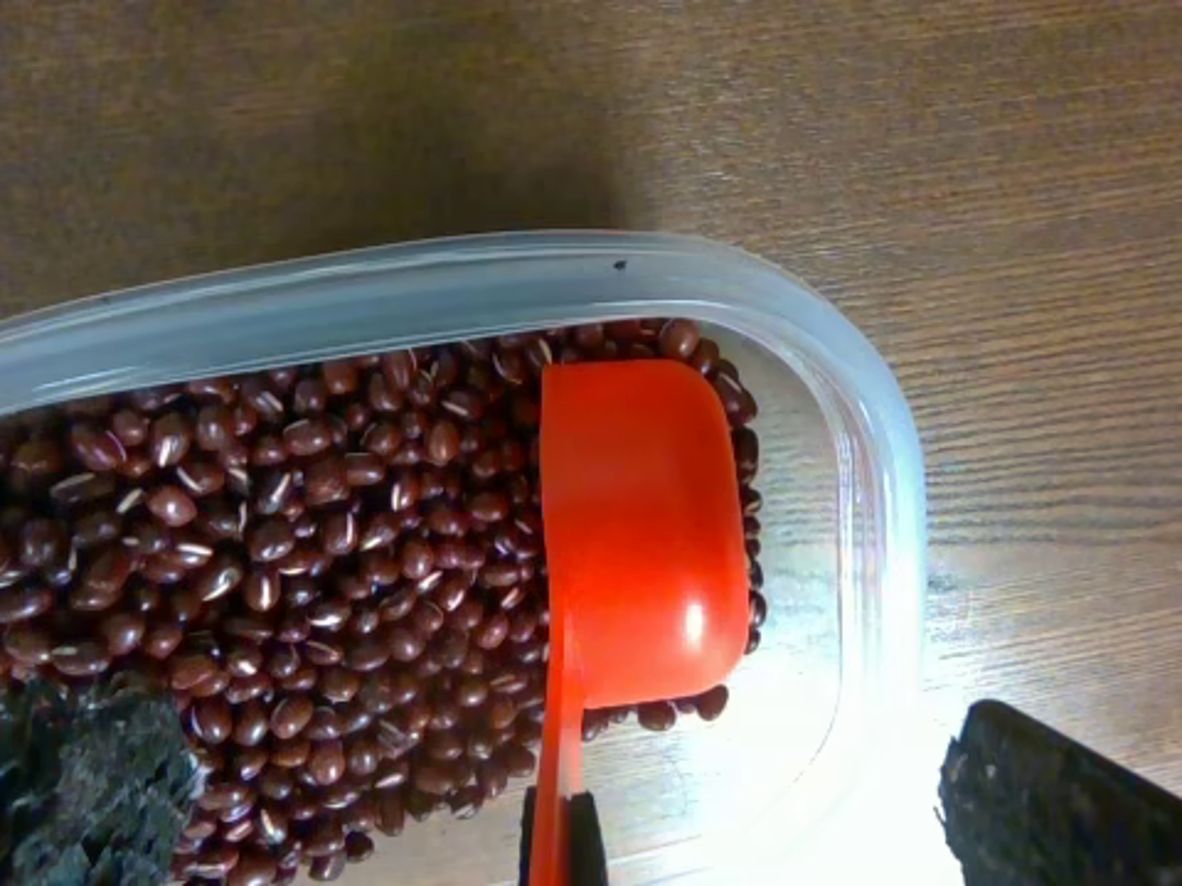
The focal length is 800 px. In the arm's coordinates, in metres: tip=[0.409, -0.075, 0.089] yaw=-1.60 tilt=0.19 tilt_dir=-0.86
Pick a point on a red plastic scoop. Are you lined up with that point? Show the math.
Red plastic scoop: pixel (646, 557)
Going straight down, the gripper lands at: (536, 551)
Offset right in the image ≈ 0.015 m
Offset up in the image ≈ 0.009 m
Image right, in the arm's axes = (cos(yaw), sin(yaw)) = (cos(-1.60), sin(-1.60)) = (-0.029, -1.000)
Image up, in the arm's axes = (-sin(yaw), cos(yaw)) = (1.000, -0.029)
Move = offset right · image right + offset up · image up = 0.015 · (-0.029, -1.000) + 0.009 · (1.000, -0.029) = (0.009, -0.015) m
Target = tip + move = (0.409, -0.075) + (0.009, -0.015) = (0.418, -0.090) m
Distance to move = √(0.009² + (-0.015)²) = 0.017 m
Lined up (within 0.02 m)? 0.017 < 0.02, so yes
